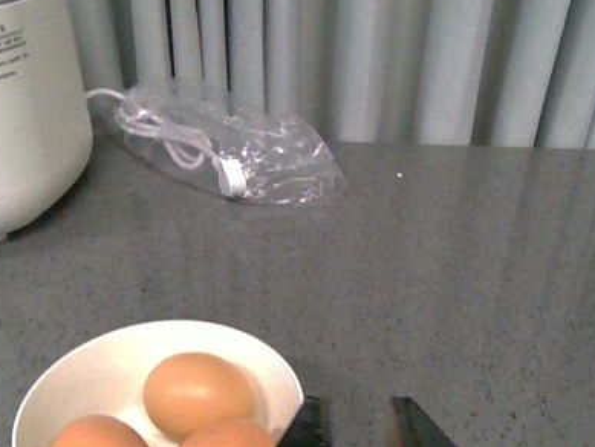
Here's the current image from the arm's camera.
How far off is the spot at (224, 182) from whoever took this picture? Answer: about 529 millimeters
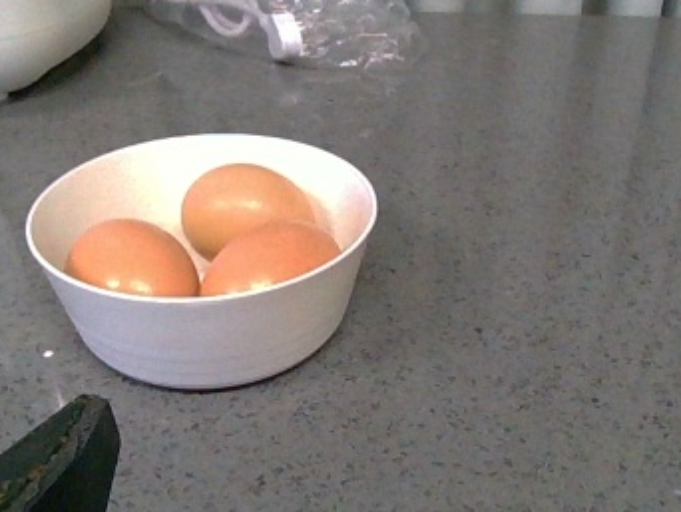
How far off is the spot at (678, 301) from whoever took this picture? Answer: about 308 millimeters
